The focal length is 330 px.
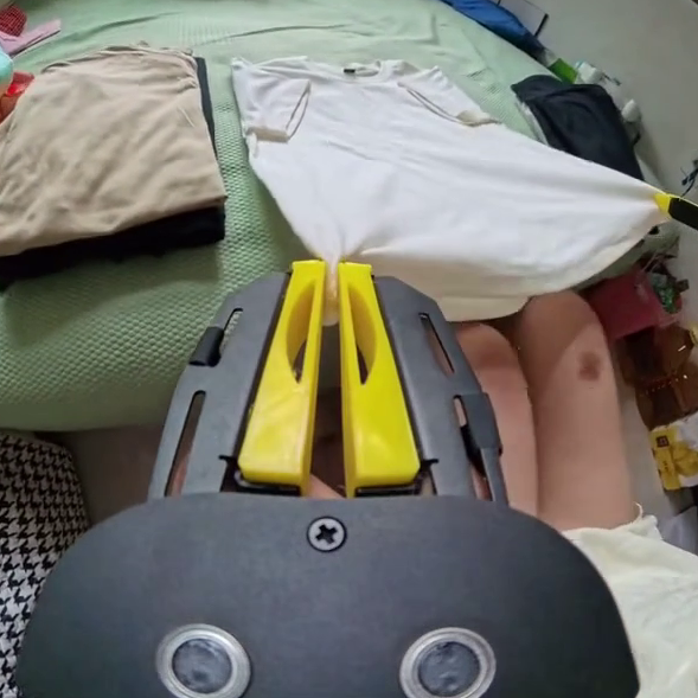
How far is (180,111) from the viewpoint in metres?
0.344

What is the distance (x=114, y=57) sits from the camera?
0.312 meters

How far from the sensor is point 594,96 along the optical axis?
56.4 centimetres

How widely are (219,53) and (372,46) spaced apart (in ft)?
1.349

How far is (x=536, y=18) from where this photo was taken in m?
0.933

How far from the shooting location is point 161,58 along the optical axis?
1.149 feet

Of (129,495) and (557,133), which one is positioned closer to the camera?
(557,133)

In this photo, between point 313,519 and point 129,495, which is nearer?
point 313,519

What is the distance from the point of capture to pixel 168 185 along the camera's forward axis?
31.4 centimetres

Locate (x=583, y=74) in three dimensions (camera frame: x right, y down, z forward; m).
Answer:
(0.869, -0.912, 0.728)

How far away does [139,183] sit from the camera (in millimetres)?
303

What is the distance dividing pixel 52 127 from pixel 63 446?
66.7 cm

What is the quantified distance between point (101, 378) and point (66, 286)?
12.2 cm

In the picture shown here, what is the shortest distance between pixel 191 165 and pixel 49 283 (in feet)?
0.774

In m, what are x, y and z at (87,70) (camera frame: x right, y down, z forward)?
(-0.407, -0.400, 0.281)

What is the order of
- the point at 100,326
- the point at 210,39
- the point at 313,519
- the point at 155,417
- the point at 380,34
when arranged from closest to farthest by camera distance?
the point at 313,519 < the point at 100,326 < the point at 155,417 < the point at 210,39 < the point at 380,34

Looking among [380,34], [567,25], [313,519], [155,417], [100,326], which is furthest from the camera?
[567,25]

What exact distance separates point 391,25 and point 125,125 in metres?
1.018

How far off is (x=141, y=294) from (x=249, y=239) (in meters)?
0.151

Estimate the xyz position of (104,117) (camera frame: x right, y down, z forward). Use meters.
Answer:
(-0.323, -0.284, 0.286)

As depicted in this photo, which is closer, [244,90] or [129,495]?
[244,90]

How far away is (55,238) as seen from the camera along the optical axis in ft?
0.828

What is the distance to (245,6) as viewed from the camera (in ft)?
2.131
